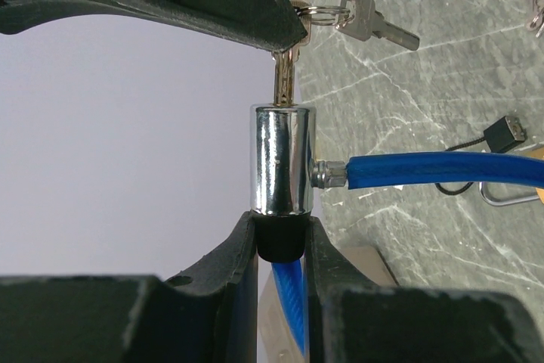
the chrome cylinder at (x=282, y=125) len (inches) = 1.5
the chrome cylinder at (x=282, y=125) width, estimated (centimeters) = 2.2
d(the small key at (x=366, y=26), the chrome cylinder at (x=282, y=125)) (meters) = 0.058
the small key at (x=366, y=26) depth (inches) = 5.1
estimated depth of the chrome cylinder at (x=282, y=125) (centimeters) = 11.0
